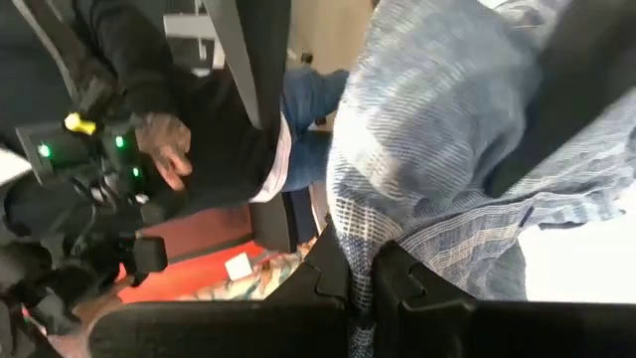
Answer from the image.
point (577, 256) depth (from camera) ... 376 millimeters
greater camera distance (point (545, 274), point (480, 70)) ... point (545, 274)
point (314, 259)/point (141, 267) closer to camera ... point (314, 259)
